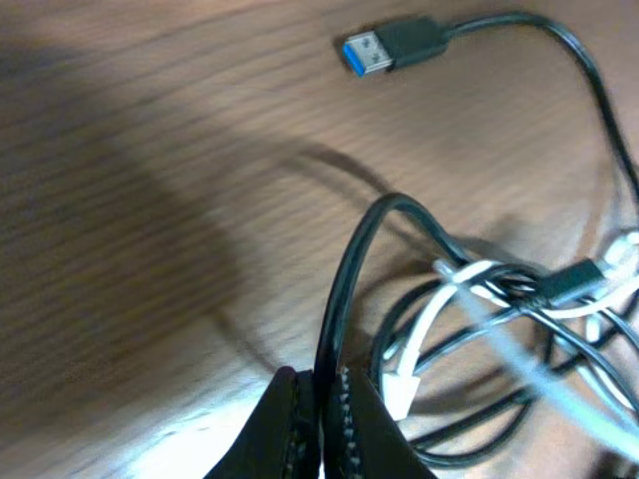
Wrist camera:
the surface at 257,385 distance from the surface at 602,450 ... 16.0 centimetres
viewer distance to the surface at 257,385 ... 12.9 centimetres
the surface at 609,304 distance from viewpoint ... 18.4 centimetres
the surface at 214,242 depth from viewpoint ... 12.7 centimetres
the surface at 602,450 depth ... 18.5 centimetres
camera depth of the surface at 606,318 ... 18.5 centimetres
